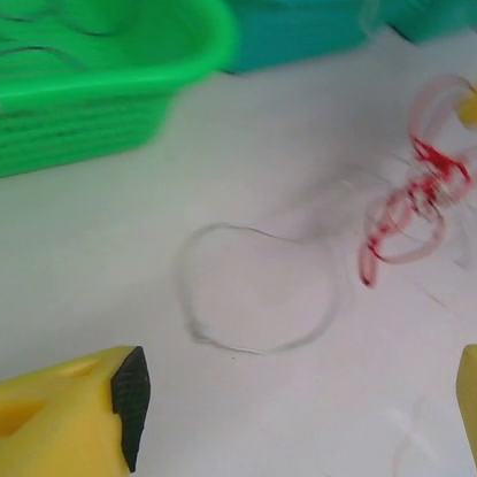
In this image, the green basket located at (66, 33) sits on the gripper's left.
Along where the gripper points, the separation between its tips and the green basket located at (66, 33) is 31.1 cm.
